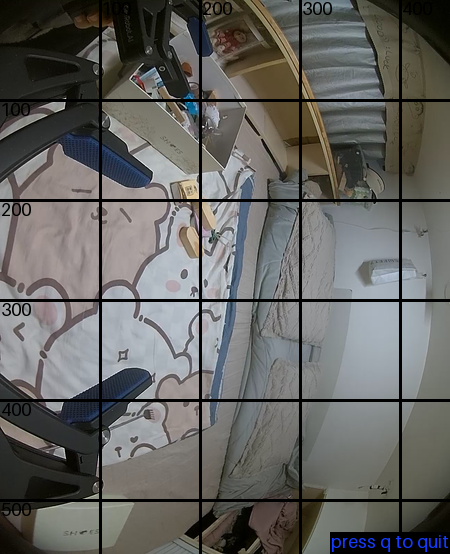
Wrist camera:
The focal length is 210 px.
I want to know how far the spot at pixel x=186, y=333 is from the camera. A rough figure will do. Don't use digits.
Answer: Twenty-one inches.
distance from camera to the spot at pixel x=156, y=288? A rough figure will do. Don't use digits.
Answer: Eighteen inches.
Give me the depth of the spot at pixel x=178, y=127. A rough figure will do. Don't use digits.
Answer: Thirteen inches.
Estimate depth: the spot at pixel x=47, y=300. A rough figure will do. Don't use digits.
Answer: Ten inches.
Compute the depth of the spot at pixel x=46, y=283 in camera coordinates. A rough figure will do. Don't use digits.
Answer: Ten inches.
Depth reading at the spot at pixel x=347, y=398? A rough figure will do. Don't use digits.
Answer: Thirty-seven inches.
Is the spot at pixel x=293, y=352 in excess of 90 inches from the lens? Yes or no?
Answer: No.
